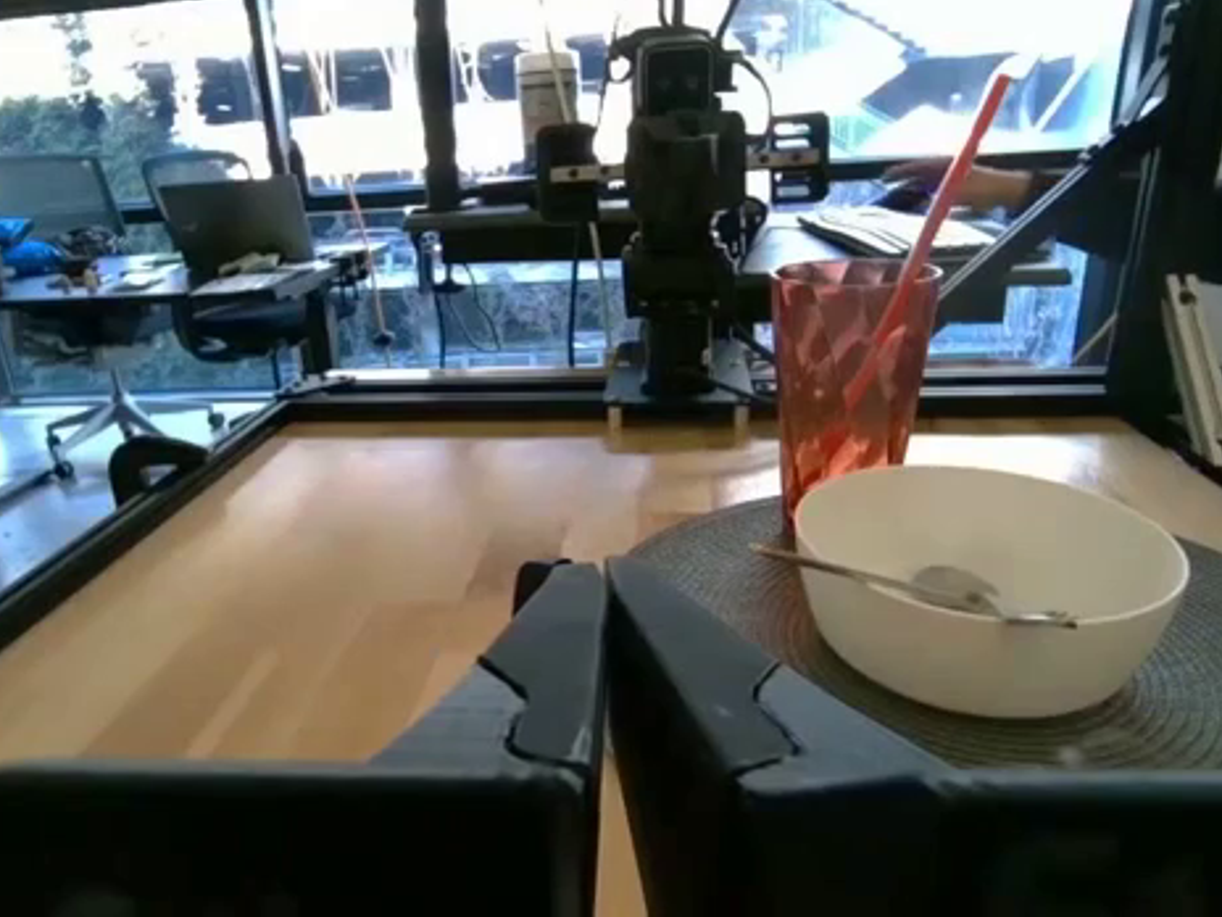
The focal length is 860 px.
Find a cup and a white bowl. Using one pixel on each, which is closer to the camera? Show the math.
Cup: at (844, 433), depth ≈ 48.9 cm
White bowl: at (1073, 557), depth ≈ 39.4 cm
Depths: 39.4 < 48.9
Closer: white bowl
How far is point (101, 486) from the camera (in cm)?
323.9
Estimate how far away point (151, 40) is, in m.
3.31
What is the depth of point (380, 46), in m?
3.21
